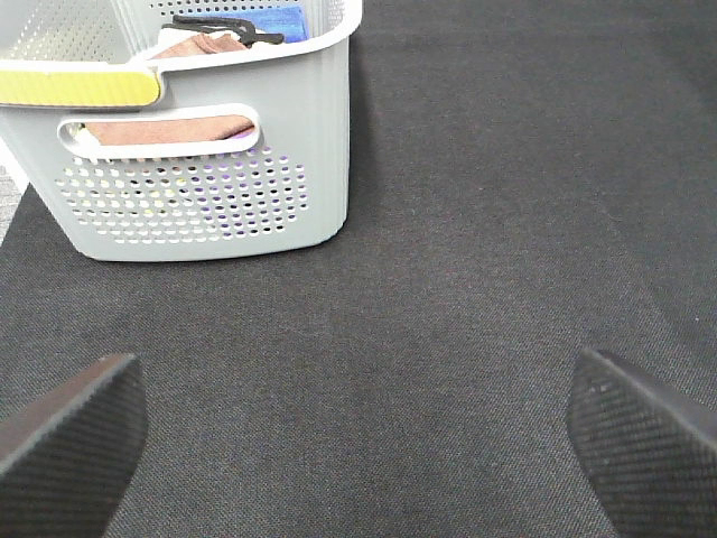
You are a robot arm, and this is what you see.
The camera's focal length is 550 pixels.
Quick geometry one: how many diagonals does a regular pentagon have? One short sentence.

A regular pentagon has five diagonals.

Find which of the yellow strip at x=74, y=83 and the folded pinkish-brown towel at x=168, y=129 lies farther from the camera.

folded pinkish-brown towel

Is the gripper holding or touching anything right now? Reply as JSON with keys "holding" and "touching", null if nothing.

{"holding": null, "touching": null}

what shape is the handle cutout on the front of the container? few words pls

Long rounded slot

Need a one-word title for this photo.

Laundry

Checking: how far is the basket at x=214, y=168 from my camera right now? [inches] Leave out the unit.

14.0

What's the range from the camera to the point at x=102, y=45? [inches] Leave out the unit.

20.5

